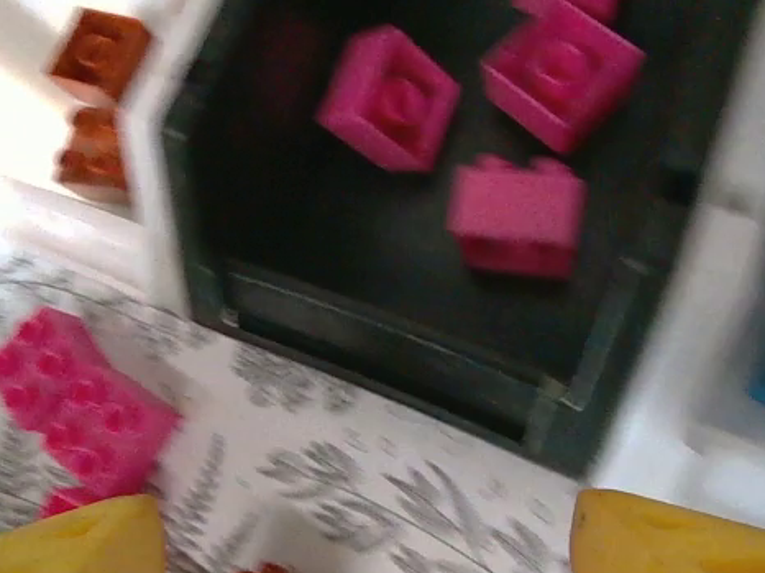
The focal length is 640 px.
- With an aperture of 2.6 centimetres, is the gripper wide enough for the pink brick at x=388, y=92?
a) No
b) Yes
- a
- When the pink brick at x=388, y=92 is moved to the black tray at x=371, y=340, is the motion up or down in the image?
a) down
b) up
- a
